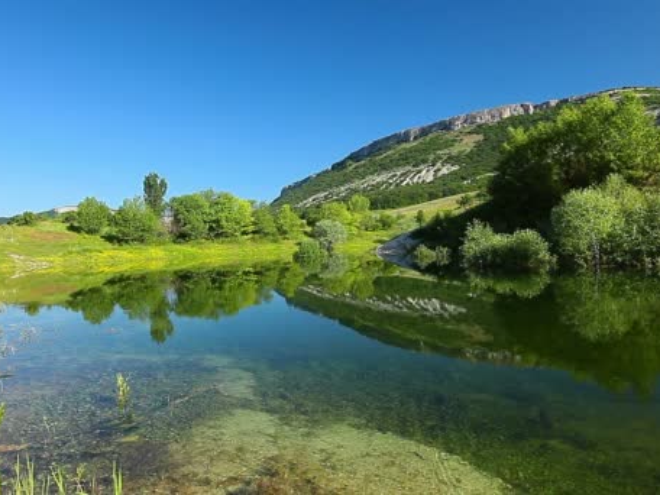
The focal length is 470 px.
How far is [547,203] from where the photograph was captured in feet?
206

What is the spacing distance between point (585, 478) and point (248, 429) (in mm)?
7622

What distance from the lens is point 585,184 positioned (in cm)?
5781

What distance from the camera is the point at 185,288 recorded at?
47.2m

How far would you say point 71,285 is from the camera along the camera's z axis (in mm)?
49802

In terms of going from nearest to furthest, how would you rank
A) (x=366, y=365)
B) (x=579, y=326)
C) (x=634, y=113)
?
(x=366, y=365) < (x=579, y=326) < (x=634, y=113)

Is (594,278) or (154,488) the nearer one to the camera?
(154,488)

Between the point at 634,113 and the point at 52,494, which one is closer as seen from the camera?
the point at 52,494

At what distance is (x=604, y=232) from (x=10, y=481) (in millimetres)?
48352

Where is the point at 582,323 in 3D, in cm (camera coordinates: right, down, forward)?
(1212, 367, 2336)

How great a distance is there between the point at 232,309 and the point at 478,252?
3497 centimetres

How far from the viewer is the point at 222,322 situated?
29754 mm

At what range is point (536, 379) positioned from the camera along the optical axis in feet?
51.3

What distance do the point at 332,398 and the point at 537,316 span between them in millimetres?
15838

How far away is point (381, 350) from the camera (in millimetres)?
21002

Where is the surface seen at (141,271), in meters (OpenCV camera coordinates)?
(-28.19, 3.58, 69.19)

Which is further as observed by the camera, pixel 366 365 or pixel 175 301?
pixel 175 301

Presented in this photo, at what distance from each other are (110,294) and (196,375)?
2898 cm

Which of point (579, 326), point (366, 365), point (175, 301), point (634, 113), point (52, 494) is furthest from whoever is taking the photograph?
point (634, 113)

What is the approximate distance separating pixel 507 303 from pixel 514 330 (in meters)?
8.56

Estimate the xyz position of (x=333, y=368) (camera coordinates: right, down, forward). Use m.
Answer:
(0.12, 4.72, 18.48)

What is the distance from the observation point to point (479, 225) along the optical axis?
62578 millimetres

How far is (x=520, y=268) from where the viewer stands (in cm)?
5333
